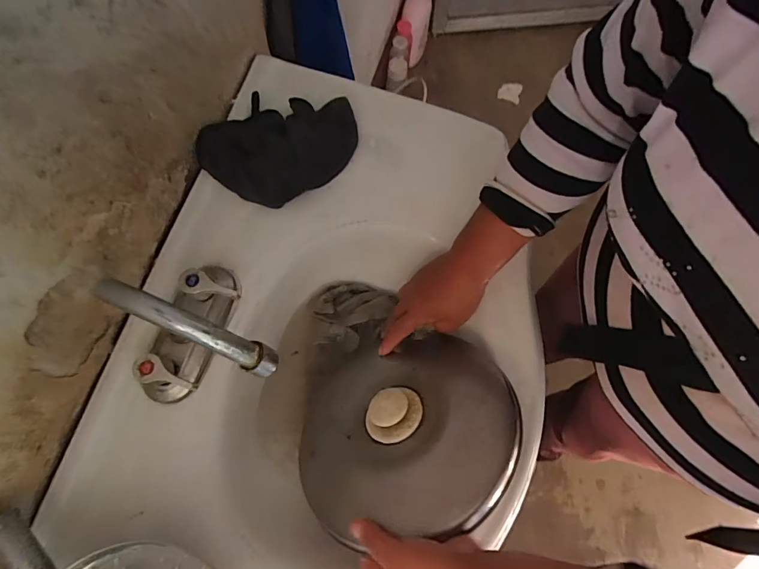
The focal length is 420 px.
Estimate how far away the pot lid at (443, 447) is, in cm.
47.7
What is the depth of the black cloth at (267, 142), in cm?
53.3
